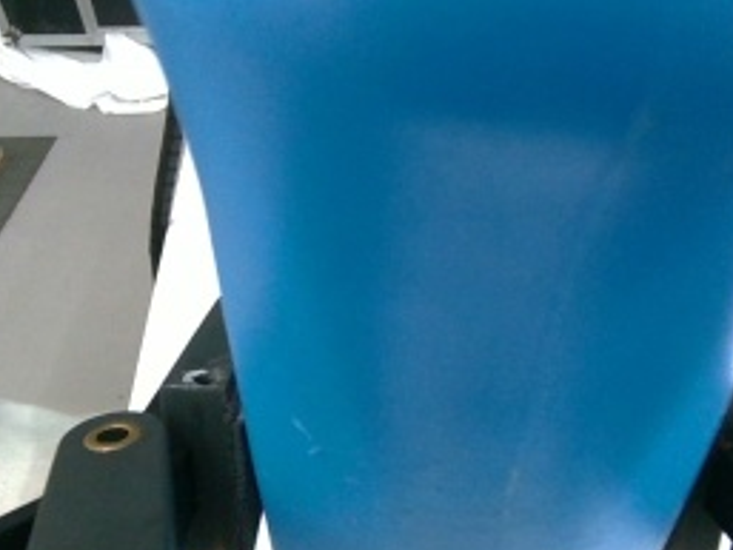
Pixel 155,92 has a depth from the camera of 176 cm.
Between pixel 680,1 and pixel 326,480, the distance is 5 cm.
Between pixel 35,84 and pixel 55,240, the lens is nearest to pixel 55,240.
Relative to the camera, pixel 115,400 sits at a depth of 108 cm.
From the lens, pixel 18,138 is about 168 cm away.
